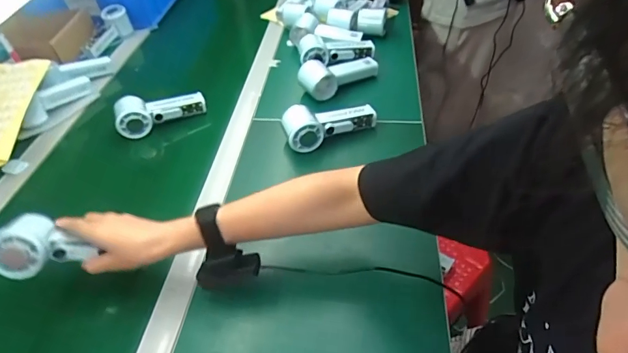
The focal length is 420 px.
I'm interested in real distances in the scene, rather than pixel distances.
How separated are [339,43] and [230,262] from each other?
21.98 inches

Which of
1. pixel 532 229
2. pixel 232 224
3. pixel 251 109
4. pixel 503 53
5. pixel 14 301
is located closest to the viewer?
pixel 532 229

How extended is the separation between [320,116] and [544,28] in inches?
33.74

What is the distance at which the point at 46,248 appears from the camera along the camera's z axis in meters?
0.48

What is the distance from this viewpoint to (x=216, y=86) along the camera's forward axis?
161.8cm

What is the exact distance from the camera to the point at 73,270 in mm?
530

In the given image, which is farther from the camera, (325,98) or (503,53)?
(503,53)

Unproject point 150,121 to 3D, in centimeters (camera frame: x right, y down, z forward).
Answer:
(-29.0, -9.8, 73.8)

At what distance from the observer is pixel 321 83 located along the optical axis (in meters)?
0.77

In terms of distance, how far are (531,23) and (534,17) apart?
0.060 feet

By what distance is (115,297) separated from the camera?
0.55 meters

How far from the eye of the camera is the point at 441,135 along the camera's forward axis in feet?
4.63

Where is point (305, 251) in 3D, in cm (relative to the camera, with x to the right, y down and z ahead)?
(-1.1, 9.7, 54.0)

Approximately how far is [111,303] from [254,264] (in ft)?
0.73

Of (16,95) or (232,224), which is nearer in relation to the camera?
(232,224)

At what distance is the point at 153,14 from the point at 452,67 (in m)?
0.84

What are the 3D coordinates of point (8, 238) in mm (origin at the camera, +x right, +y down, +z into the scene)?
(-340, 68, 462)

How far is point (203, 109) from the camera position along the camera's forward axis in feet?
2.59

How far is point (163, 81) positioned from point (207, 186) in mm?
495

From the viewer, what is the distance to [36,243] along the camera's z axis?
1.549 feet

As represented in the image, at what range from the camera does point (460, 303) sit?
31.61 inches

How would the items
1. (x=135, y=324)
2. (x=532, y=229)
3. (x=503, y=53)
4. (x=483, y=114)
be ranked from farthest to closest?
(x=483, y=114) > (x=503, y=53) > (x=135, y=324) > (x=532, y=229)

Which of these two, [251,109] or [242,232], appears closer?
[242,232]
